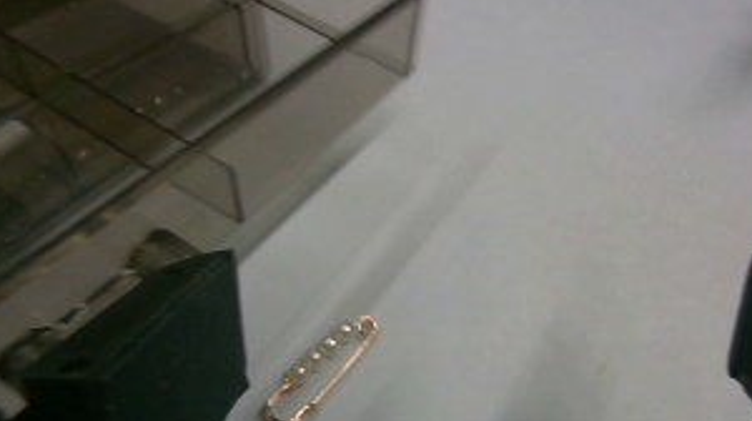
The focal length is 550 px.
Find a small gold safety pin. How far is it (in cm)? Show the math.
Position in the image: (352, 334)
Edge pixels: (305, 355), (336, 384)
Apparent size = √((336 - 305)² + (384 - 355)²) = 42 px
Physical size ≈ 1.1 cm
Distance from the camera = focal length × physical size / apparent size = 550 × 1.1 / 42 = 14.4 cm
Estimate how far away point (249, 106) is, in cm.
10.7
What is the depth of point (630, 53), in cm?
25.7
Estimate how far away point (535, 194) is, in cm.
19.2
